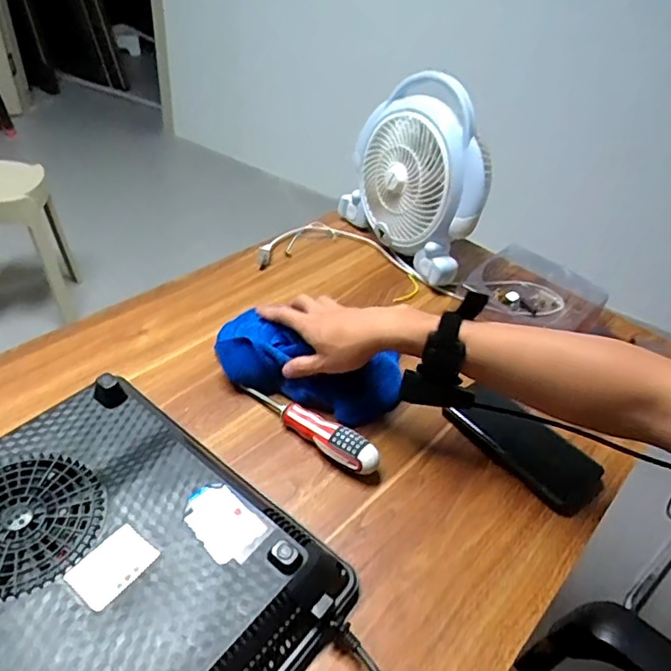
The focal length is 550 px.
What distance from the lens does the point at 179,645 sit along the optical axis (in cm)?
36.9

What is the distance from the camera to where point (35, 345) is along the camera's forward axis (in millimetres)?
626

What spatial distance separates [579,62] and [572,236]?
1.685 ft

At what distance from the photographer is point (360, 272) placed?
2.615 feet

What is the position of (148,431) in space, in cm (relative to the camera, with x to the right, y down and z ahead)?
(-17.5, 9.0, 51.2)

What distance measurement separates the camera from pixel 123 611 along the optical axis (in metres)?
0.382

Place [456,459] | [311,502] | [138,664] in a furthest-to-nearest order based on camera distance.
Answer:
[456,459] → [311,502] → [138,664]

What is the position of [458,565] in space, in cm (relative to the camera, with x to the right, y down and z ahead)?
(11.1, 20.7, 49.1)

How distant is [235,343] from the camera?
60.1 cm

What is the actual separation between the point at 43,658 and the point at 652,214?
94.0 cm

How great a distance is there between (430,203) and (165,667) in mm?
620

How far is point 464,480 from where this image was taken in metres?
0.550

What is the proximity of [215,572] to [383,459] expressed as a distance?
214mm

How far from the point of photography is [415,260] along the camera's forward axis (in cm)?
80.7

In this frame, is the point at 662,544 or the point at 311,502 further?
the point at 662,544

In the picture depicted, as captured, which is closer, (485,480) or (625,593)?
(485,480)

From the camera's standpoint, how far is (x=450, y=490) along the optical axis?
53.9cm

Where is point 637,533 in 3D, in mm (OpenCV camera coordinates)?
(660, 433, 1191)

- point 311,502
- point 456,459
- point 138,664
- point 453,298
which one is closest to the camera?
point 138,664

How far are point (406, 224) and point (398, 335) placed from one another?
351 mm

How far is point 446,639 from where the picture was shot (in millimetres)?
439

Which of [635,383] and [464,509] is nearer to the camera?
[635,383]

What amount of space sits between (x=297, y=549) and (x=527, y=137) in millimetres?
620
